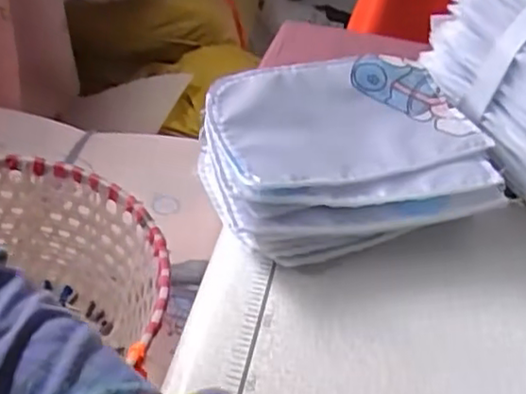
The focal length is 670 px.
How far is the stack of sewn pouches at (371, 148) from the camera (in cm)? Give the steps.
Edge pixels: (199, 174), (500, 174)
Actual size ≈ 23.9 cm
Size in pixels = 500 − 199 = 301 px
Depth = focal length × actual size ÷ size in pixels = 670 × 23.9 ÷ 301 = 53.2 cm
